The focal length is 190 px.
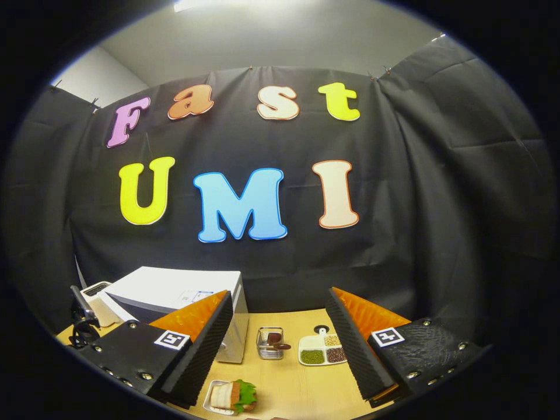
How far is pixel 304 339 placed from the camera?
44.1 centimetres

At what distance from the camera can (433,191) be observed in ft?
1.850

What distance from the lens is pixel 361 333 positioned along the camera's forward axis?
72mm

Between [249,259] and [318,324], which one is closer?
[318,324]

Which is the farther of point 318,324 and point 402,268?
point 402,268

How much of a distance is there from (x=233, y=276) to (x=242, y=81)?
96.3cm

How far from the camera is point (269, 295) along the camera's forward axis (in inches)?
26.68

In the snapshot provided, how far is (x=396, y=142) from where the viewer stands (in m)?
0.689

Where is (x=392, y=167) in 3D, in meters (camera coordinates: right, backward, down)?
(0.497, -0.701, -0.218)

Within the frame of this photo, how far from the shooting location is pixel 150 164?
628 mm

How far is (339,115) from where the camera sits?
2.379ft

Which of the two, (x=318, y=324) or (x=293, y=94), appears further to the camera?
(x=293, y=94)

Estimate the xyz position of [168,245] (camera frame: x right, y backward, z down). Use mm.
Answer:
(-451, -646, 160)

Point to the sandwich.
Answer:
(230, 395)

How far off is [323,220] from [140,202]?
2.509ft

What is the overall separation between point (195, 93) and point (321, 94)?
1.975ft

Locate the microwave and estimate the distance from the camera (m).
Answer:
(178, 288), 0.434 m

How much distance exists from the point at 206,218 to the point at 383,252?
0.748 meters

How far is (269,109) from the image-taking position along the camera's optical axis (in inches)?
27.50
